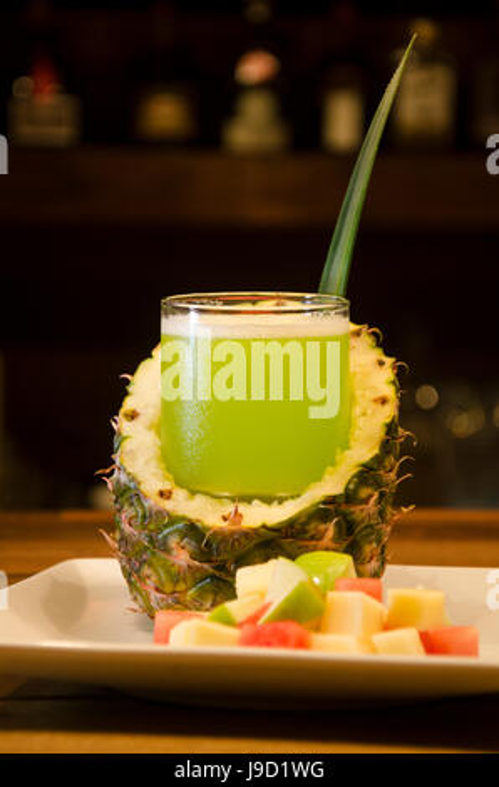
Guess how far the green apple cube near (292, 595) is from the lens.
A) 347.4 cm
B) 208.4 cm
C) 75.0 cm
D) 125.0 cm
C
Guess how far the pineapple near (252, 533) is from the lens.
A) 186.8 cm
B) 40.5 cm
C) 87.0 cm
D) 401.0 cm
C
Guess how far the pineapple leaf straw is from the lens.
A) 93.0 cm
B) 51.5 cm
A
Guess how far the watermelon slice near (275, 635) is from the lens.
A) 75.1 cm
B) 46.0 cm
A
Guess how far the pineapple chunk near (203, 633) is from the lens.
A) 47.7 cm
B) 75.6 cm
B
Guess how far the point at (208, 483) is from the lens.
A) 280.0 cm
B) 131.6 cm
C) 90.2 cm
D) 191.9 cm
C
